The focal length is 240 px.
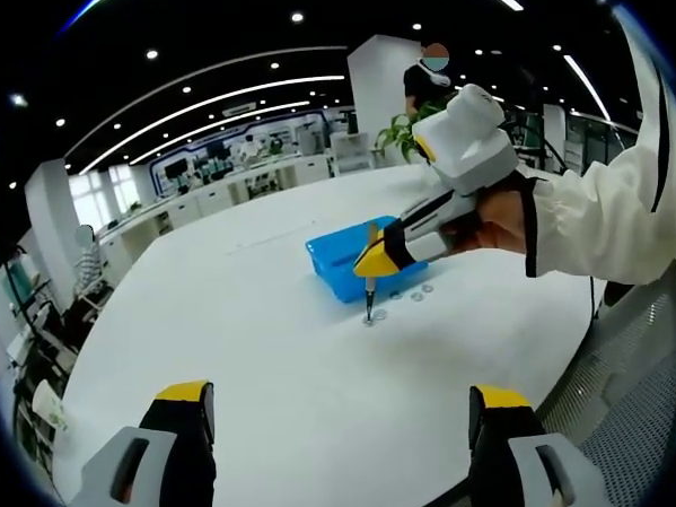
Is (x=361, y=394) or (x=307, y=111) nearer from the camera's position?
(x=361, y=394)

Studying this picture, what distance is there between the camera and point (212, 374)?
230 mm

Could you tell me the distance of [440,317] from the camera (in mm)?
259

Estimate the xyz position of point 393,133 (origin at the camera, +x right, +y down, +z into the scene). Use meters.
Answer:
(0.174, -0.386, 0.682)

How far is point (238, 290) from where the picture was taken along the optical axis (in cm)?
38.3

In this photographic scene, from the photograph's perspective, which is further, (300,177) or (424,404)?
(300,177)

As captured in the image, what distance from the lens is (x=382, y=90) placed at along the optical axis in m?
2.659

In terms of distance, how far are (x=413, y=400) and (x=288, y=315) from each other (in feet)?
0.641

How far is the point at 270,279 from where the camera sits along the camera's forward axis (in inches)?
15.75

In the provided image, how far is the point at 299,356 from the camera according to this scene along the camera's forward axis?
0.245 m

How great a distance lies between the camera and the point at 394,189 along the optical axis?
798 mm

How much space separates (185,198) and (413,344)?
109.16 inches

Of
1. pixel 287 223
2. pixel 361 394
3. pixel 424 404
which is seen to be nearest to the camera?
pixel 424 404

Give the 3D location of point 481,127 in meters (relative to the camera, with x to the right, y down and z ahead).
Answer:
(0.097, -0.089, 0.126)

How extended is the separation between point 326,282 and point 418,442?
0.240 m

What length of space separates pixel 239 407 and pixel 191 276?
37.9cm

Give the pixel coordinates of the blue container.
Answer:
[348,265]

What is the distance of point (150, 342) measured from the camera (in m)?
0.286
